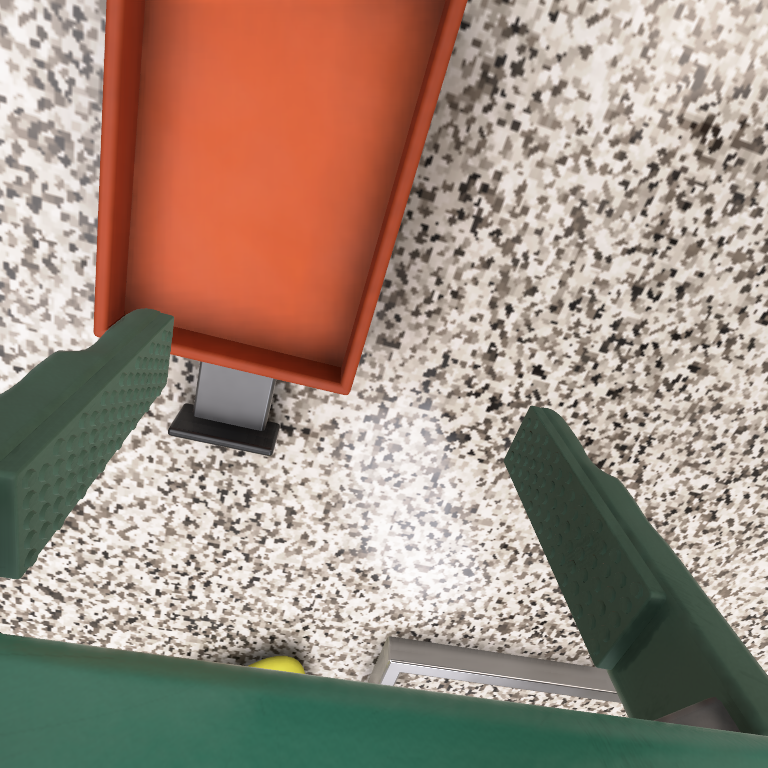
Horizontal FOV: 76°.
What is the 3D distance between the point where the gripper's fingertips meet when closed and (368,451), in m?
0.13

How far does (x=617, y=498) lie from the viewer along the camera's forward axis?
0.11 meters

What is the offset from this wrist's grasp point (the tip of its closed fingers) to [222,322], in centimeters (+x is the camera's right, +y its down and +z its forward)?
(-5.8, -2.9, 5.8)

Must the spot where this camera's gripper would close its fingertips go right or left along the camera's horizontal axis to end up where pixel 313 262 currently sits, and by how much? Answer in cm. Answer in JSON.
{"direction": "left", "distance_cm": 1.9}

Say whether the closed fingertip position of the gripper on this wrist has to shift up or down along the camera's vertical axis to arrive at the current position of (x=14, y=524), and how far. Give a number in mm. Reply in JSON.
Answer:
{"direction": "down", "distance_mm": 18}

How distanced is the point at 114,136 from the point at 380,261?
9.3 centimetres

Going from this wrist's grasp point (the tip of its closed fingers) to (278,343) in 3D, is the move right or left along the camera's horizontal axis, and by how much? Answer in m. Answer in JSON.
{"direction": "left", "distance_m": 0.036}

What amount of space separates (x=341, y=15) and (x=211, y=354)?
0.12m

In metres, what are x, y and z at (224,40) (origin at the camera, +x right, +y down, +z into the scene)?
(-0.052, -0.112, 0.161)

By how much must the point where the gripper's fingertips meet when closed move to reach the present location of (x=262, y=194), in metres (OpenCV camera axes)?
(-0.036, -0.073, 0.037)

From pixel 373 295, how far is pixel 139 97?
103 millimetres

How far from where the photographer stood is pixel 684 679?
0.269 ft

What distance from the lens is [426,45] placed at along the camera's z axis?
164 mm

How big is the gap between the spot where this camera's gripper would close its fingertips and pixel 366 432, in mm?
123

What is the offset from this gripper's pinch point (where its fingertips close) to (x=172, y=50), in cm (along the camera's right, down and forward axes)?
(-6.0, -11.2, 1.5)

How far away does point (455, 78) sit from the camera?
19.5cm

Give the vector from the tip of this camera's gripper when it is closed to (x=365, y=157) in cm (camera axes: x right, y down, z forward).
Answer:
(0.2, -8.5, 3.3)

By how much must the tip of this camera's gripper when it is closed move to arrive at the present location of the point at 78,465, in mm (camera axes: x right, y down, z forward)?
(-48, 12, -54)

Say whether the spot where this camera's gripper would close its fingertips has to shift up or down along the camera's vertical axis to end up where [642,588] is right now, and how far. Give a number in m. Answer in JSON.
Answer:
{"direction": "down", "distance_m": 0.034}

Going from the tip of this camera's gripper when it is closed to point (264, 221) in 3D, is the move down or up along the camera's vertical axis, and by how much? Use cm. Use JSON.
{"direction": "up", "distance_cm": 6.5}
